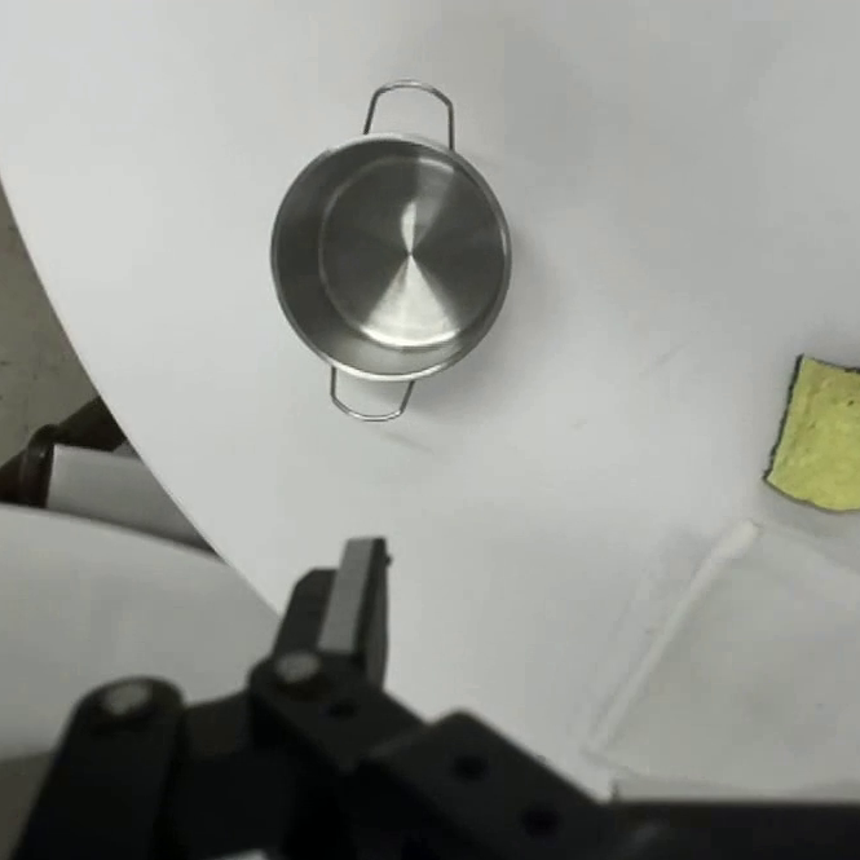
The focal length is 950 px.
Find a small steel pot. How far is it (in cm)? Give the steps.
Pixel: (392, 260)
Endpoints: (334, 149), (457, 363)
Apparent span = sqrt((457 - 334)**2 + (363 - 149)**2) = 247 px
Real span ~ 10.5 cm
Depth = focal length * real span / apparent span = 950 * 10.5 / 247 = 40.4 cm
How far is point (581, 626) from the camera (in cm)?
48.3
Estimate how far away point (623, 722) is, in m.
0.48
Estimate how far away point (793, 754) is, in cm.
47.8
